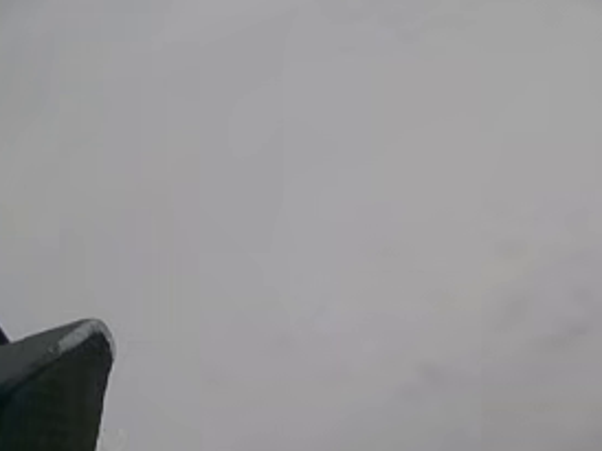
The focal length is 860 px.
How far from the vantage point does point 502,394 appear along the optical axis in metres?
0.18

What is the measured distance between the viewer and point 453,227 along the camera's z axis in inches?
8.09

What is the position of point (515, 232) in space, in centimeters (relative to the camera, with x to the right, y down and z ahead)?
(5.0, 0.2, 20.0)

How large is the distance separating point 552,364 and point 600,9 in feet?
0.36

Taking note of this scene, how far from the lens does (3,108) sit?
0.893 ft

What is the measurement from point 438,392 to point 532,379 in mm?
20

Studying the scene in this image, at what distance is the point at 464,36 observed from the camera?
0.24m

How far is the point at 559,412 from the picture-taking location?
0.17 m

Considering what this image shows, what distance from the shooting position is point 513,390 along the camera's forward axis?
17.6 cm

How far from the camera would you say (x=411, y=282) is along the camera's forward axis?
0.20 metres

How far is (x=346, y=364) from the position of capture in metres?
0.19

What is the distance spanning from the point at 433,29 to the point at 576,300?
0.10 m

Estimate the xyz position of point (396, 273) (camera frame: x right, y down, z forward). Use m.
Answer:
(0.023, 0.012, 0.202)

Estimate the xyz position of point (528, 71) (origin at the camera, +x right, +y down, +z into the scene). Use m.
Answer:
(0.060, -0.040, 0.228)

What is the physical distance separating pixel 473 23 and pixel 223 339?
0.11 metres

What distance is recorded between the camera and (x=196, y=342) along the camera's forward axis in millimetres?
206
